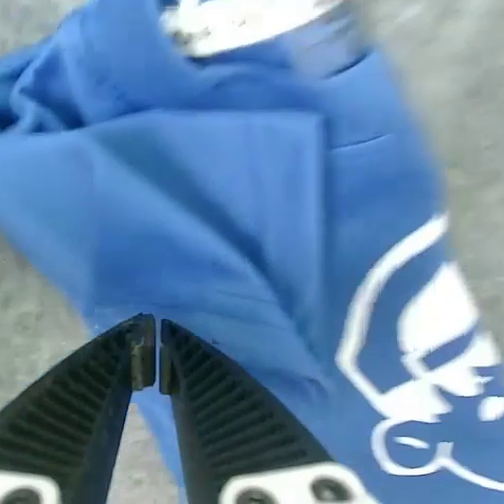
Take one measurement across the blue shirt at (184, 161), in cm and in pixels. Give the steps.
Real span ≈ 18.0 cm
Endpoints: (5, 57), (493, 342)
Span in pixels = √((493 - 5)² + (342 - 57)²) = 565 px
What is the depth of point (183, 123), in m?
0.12
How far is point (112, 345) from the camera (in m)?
0.12
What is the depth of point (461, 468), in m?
0.18
